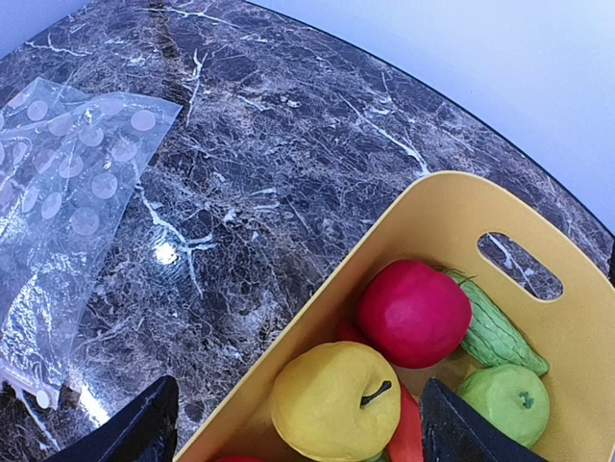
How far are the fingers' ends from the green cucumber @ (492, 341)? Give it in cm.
Around 19.2 centimetres.
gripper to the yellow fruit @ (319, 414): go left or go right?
Right.
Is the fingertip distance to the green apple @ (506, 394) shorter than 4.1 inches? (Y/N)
N.
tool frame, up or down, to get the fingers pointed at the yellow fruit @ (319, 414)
Down.
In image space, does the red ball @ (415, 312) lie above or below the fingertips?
Above.
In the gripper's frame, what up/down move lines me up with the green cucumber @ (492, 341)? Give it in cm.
Down: 7.9 centimetres.
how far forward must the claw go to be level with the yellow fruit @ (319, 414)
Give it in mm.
Around 33 millimetres.
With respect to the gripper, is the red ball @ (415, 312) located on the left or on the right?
Right.
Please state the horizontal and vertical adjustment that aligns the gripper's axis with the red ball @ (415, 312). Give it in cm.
Right: 6.9 centimetres, down: 3.6 centimetres.
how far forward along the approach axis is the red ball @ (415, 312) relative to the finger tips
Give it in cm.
Around 8.4 centimetres.
